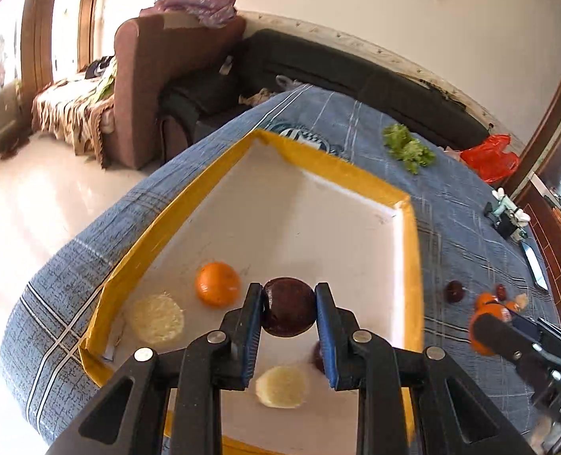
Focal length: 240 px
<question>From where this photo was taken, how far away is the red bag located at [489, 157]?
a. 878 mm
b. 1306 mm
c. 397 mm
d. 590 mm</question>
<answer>a</answer>
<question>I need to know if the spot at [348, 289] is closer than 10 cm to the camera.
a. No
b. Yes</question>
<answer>a</answer>
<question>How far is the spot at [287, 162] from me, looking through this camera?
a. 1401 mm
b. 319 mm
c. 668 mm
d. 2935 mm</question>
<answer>b</answer>
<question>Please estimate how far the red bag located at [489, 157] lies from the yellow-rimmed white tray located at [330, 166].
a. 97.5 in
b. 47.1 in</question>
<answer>b</answer>
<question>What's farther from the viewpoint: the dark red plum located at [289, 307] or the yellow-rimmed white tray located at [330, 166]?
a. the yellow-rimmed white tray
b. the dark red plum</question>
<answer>a</answer>
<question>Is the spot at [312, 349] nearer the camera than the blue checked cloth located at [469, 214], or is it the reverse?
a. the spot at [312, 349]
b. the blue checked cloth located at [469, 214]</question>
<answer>a</answer>
